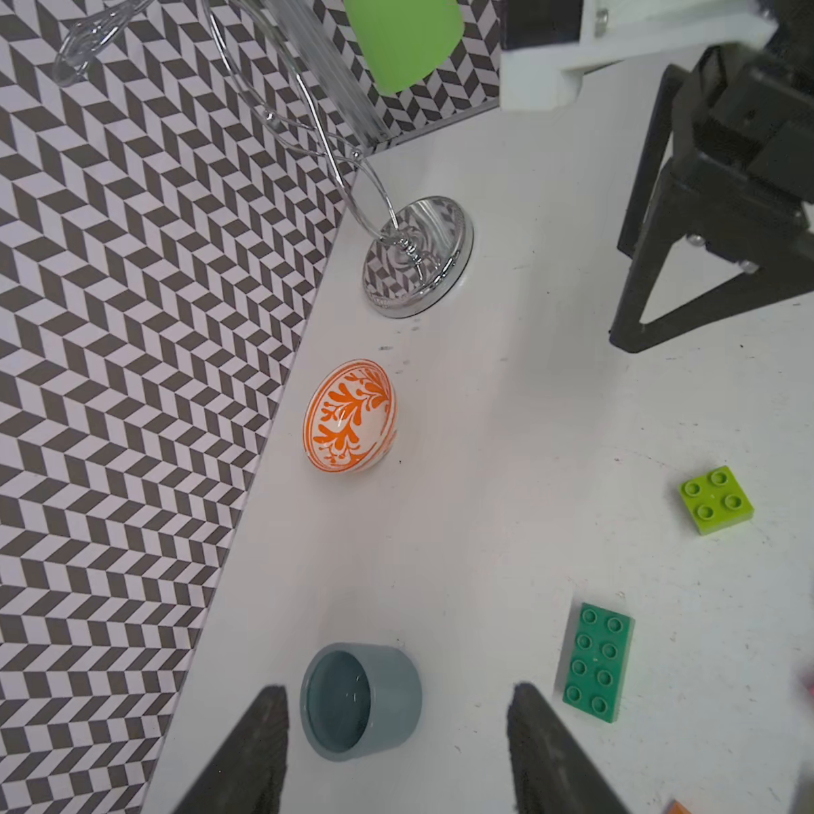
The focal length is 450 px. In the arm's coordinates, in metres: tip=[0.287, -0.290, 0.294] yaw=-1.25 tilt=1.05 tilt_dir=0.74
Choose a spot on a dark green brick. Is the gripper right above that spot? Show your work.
Dark green brick: at (597, 662)
Where the gripper would land: (618, 681)
Error right in the picture ≈ -0.011 m
Error up in the picture ≈ 0.011 m
Picture right, in the arm's axes = (cos(yaw), sin(yaw)) = (cos(-1.25), sin(-1.25)) = (0.315, -0.949)
Picture up, in the arm's axes = (-sin(yaw), cos(yaw)) = (0.949, 0.315)
Move = error right * picture right + error up * picture up = -0.011 * (0.315, -0.949) + 0.011 * (0.949, 0.315) = (0.007, 0.014) m
Target = tip + move = (0.287, -0.290) + (0.007, 0.014) = (0.294, -0.276) m
Length of the move = sqrt(0.007^2 + 0.014^2) = 0.016 m
Lined up (within 0.02 m)? 0.016 < 0.02, so yes
